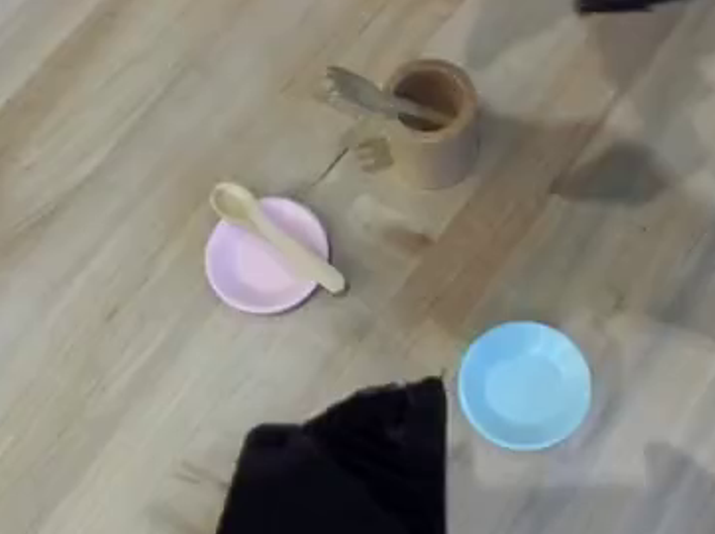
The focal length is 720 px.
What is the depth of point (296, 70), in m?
0.511
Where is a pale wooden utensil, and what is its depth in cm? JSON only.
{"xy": [236, 204], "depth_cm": 46.7}
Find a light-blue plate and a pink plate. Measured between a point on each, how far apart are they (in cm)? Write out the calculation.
Light-blue plate: at (525, 368), depth: about 43.9 cm
Pink plate: at (252, 279), depth: about 46.4 cm
Difference across the image: about 18.2 cm
Depth difference = 46.4 - 43.9 = 2.5 cm
Straight-line distance = sqrt(difference across the image^2 + depth difference^2) = sqrt(18.2^2 + 2.5^2) = 18.4 cm
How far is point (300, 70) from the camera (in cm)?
51.1
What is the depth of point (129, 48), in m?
0.523
